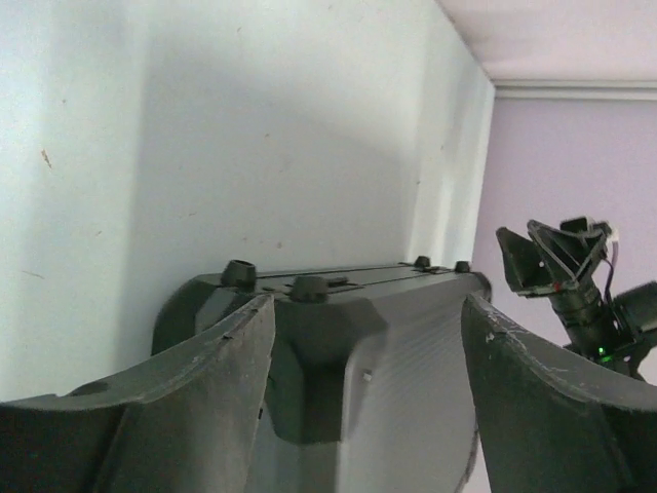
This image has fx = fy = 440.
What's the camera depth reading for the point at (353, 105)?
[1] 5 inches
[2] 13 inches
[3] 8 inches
2
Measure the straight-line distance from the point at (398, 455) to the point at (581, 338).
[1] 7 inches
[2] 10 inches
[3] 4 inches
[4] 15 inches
4
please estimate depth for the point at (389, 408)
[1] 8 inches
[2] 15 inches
1
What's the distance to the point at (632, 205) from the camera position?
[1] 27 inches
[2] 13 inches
1
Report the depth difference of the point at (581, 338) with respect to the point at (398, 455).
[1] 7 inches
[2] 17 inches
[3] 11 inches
3
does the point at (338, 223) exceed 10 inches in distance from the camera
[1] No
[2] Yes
2
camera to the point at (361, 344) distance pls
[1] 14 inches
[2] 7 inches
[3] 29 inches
2
